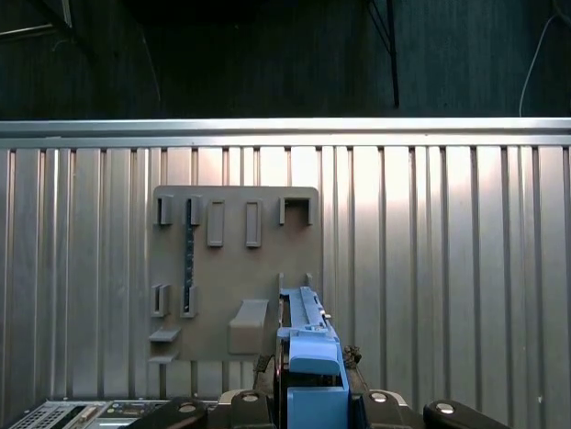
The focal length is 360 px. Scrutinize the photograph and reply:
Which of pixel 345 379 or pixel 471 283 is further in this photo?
pixel 471 283

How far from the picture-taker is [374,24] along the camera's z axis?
1258mm

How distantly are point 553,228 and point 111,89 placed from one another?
1.334 metres

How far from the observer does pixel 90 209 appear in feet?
1.496

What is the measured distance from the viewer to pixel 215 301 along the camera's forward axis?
0.444m

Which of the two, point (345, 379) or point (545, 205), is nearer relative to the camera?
point (345, 379)

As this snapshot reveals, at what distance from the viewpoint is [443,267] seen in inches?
17.92

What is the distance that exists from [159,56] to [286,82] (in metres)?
0.463

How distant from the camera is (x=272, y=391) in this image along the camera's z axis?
0.392ft

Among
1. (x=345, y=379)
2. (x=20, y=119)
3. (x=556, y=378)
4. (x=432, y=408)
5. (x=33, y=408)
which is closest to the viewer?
(x=432, y=408)

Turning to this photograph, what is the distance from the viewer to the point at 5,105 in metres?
1.264

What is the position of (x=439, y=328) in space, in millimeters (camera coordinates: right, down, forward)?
(193, 143, 453)

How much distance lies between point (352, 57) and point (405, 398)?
1.116m

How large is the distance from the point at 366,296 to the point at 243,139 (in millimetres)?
250

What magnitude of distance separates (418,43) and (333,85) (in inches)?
12.86

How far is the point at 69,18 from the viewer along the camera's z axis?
1.209 metres

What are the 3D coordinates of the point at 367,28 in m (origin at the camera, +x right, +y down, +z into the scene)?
(0.285, -0.646, 1.258)

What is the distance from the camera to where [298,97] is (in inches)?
49.30

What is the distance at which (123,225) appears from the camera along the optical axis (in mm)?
456

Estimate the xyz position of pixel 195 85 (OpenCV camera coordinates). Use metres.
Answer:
(-0.317, -0.450, 1.269)

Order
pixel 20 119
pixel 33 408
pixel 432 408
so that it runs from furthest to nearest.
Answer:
pixel 20 119 → pixel 33 408 → pixel 432 408

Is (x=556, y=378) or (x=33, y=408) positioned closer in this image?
(x=33, y=408)

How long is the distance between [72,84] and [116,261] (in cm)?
110.8
